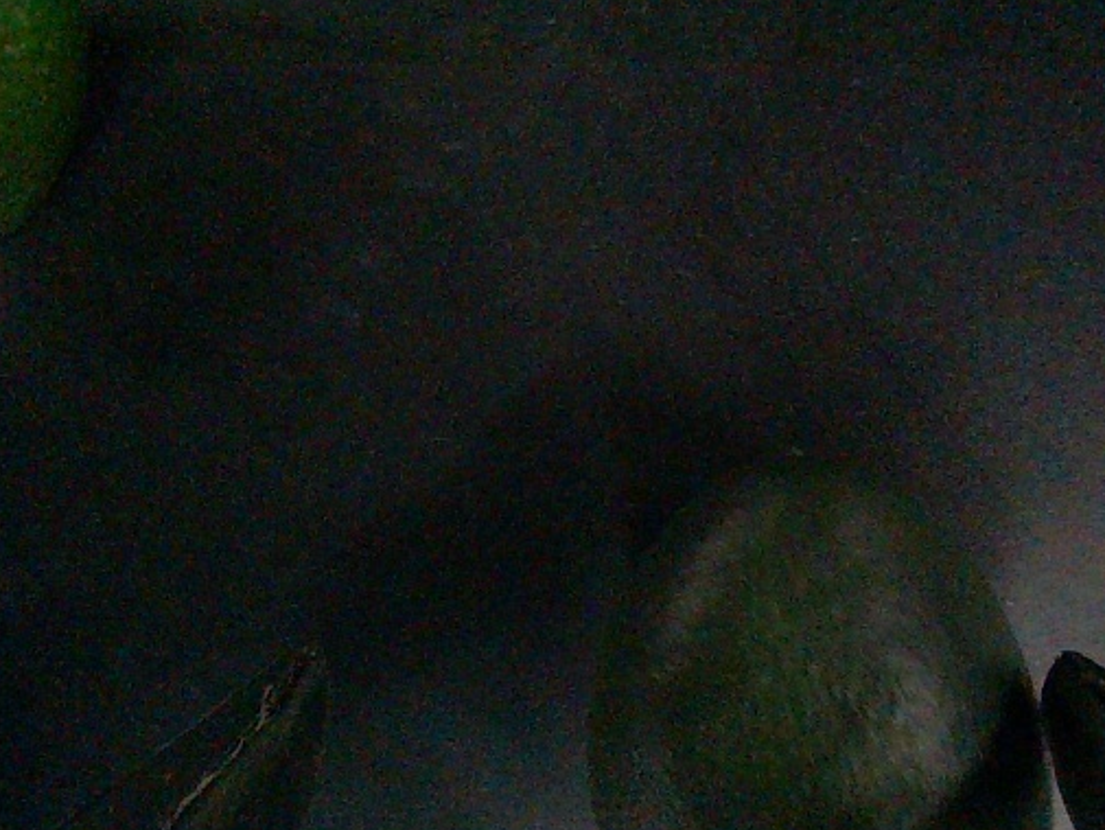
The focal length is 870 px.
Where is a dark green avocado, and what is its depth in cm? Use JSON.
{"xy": [821, 739], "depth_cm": 8.6}
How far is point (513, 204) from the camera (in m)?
0.163
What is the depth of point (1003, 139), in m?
0.144
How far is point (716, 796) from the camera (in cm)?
8.7
